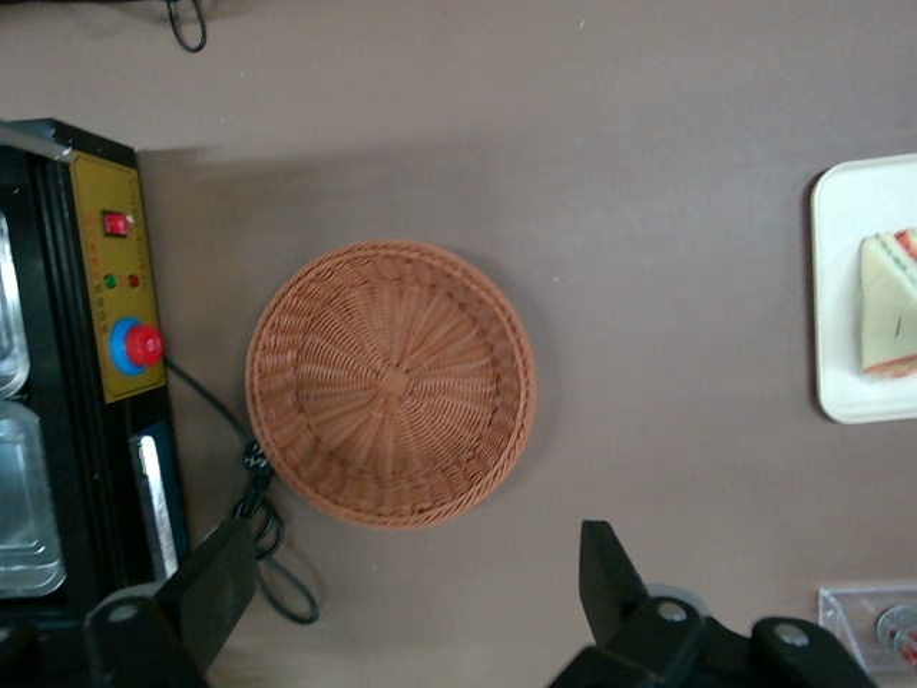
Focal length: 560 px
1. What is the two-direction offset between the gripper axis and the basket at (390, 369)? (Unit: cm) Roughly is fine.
Left: 6 centimetres / down: 4 centimetres
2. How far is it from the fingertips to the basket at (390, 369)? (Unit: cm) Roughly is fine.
Approx. 43 centimetres
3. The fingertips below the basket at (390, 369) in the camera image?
Yes
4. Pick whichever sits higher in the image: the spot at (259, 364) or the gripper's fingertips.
The spot at (259, 364)
